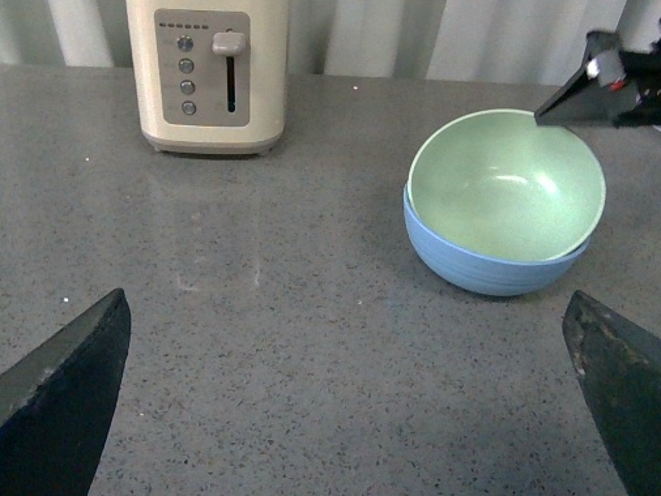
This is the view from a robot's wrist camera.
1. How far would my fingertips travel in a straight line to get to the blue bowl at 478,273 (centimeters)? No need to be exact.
27
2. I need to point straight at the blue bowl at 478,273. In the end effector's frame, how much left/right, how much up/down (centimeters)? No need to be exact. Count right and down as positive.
12, 15
